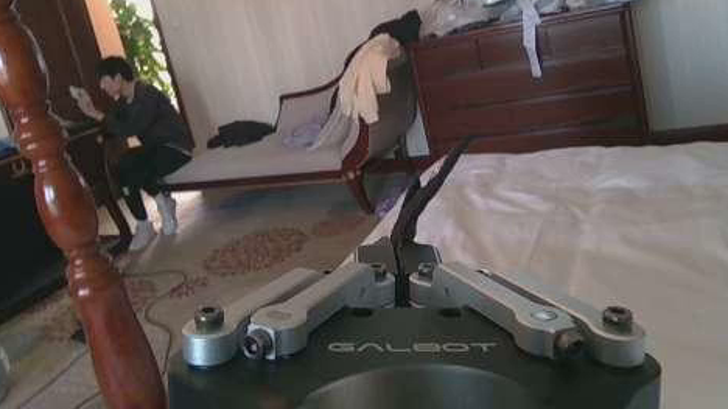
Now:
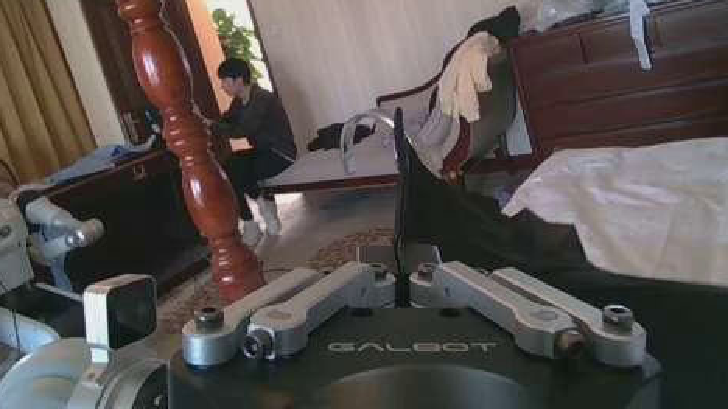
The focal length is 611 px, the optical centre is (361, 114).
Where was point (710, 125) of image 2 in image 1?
[592, 132]
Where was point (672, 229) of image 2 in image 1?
[541, 236]
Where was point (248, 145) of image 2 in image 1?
[139, 143]
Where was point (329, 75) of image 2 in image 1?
[231, 71]
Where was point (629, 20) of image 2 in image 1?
[522, 29]
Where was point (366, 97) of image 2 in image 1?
[269, 95]
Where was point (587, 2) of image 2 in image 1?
[484, 9]
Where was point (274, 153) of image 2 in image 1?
[176, 149]
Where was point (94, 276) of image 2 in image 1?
out of view
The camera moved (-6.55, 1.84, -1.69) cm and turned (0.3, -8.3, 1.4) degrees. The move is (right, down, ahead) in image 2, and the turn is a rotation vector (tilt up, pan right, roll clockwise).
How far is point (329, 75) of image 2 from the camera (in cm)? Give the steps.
Match in image 1: (231, 71)
Lens distortion: small
With the camera's turn undone = (231, 71) rotated by (-0.3, 8.3, -1.4) degrees = (320, 77)
Parallax in x = 320 − 329 = -9 px, too small to triangulate
Depth ≈ 470.3 cm
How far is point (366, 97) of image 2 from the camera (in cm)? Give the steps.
Match in image 1: (269, 95)
Lens distortion: small
With the camera's turn undone = (269, 95) rotated by (-0.3, 8.3, -1.4) degrees = (358, 100)
Parallax in x = 358 − 366 = -8 px, too small to triangulate
Depth ≈ 456.6 cm
